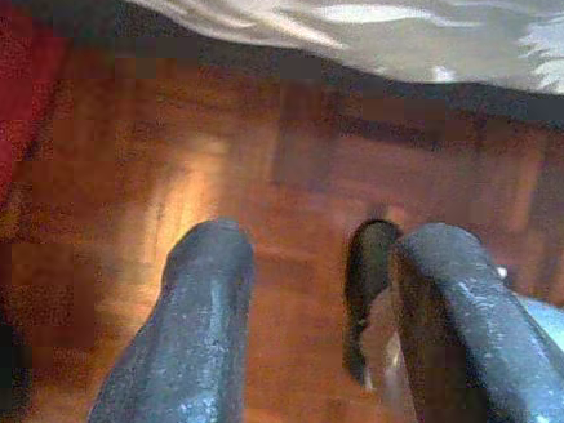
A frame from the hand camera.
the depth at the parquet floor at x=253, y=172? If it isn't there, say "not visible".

The depth is 63.9 cm.

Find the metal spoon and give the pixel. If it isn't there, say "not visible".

not visible

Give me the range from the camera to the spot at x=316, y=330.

That's 65.4 cm.

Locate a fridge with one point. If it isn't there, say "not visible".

not visible

